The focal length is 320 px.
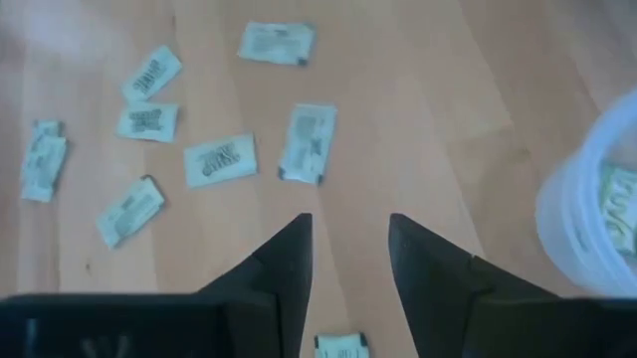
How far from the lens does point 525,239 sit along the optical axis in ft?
0.65

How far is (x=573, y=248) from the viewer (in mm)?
137

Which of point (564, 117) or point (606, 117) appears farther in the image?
point (564, 117)

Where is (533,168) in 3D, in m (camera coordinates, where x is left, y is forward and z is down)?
(-0.139, 0.205, -0.006)

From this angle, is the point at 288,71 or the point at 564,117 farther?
the point at 288,71

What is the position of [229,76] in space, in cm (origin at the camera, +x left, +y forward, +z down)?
(7.5, 27.9, -8.8)

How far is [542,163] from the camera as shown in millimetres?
204

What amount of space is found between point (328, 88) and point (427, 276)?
20.1 centimetres

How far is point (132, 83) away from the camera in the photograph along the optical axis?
0.30m

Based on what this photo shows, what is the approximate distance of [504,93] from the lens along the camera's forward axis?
0.22m

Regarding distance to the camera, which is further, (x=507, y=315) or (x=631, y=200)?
(x=631, y=200)

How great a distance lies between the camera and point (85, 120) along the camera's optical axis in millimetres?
308

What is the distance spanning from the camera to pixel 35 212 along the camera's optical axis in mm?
297

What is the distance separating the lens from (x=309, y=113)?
252 mm

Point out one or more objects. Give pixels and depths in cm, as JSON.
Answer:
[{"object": "sachet", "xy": [619, 199], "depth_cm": 18.4}]

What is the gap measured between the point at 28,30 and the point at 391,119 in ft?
1.37

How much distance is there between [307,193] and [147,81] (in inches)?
7.54

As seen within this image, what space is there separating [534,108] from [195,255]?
0.862ft
